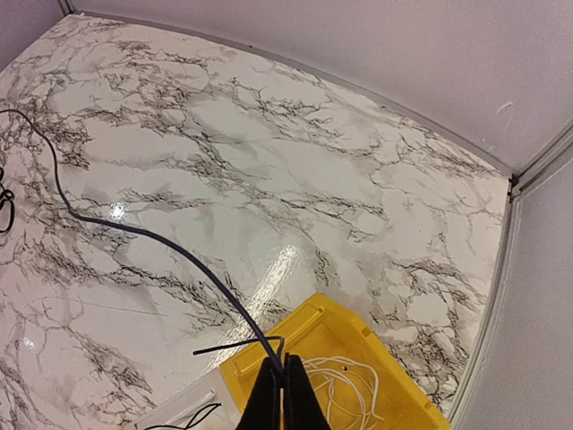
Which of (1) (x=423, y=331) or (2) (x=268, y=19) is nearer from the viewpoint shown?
(1) (x=423, y=331)

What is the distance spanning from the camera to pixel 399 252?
34.1cm

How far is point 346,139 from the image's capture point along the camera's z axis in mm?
409

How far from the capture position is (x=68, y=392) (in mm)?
255

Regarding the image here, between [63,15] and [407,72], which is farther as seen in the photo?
[63,15]

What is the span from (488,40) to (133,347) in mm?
560

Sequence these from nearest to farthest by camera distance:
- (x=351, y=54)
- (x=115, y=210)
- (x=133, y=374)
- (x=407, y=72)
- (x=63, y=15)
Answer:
1. (x=133, y=374)
2. (x=115, y=210)
3. (x=407, y=72)
4. (x=351, y=54)
5. (x=63, y=15)

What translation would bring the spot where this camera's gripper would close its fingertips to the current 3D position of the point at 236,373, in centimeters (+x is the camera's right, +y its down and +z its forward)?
(-3.8, 8.7, 14.7)

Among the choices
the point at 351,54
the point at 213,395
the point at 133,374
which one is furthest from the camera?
the point at 351,54

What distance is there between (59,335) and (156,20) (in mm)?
626

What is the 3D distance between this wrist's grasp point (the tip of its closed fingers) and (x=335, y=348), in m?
0.22

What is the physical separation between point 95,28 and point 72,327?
0.66m

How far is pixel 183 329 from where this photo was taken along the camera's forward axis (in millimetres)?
299

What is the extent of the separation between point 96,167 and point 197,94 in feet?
0.61

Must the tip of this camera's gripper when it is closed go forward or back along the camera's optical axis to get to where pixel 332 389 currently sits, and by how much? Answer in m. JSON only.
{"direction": "forward", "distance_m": 0.176}

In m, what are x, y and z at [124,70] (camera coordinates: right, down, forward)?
(-0.283, -0.258, 0.473)

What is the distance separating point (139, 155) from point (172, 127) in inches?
2.44

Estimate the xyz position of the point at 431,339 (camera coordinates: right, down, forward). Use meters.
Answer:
(0.170, 0.142, 0.297)

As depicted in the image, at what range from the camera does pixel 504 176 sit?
39.7 cm

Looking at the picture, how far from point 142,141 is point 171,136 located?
0.142 feet

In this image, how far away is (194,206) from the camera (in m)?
0.36

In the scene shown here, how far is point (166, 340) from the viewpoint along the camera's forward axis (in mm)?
292

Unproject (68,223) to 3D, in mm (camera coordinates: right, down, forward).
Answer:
(-279, 15, 344)

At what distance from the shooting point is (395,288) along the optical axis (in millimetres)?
323

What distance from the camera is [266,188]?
37.3 cm

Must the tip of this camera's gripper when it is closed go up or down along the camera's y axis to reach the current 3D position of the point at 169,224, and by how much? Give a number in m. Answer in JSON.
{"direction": "up", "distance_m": 0.038}
